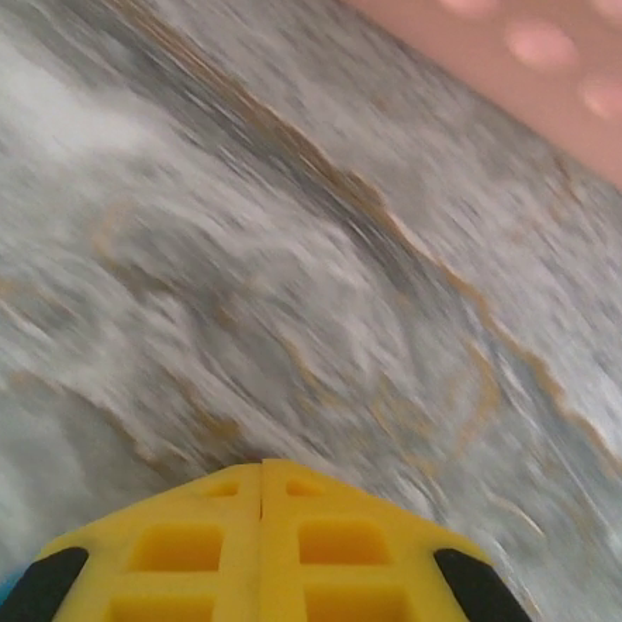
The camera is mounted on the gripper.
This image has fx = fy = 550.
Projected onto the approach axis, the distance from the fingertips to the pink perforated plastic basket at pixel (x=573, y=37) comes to 12 mm.
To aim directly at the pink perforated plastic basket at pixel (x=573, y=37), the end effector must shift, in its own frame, up.
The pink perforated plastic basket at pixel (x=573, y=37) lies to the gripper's right.
